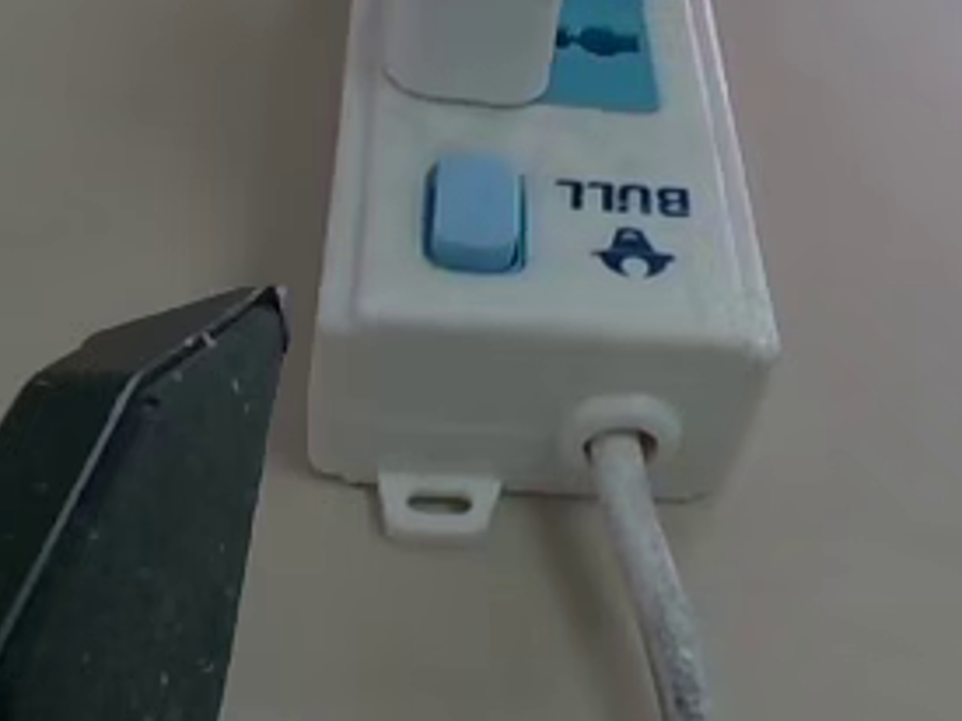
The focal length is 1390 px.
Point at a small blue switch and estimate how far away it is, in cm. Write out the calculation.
Location: (474, 197)
Edge pixels: (425, 211), (522, 211)
Apparent size = 522 - 425 = 97 px
Actual size ≈ 1.2 cm
Distance from the camera = focal length × actual size / apparent size = 1390 × 1.2 / 97 = 17.2 cm
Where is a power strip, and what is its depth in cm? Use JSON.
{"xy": [543, 274], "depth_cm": 16.9}
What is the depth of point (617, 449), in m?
0.174
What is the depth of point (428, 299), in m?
0.163
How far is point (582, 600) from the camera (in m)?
0.177
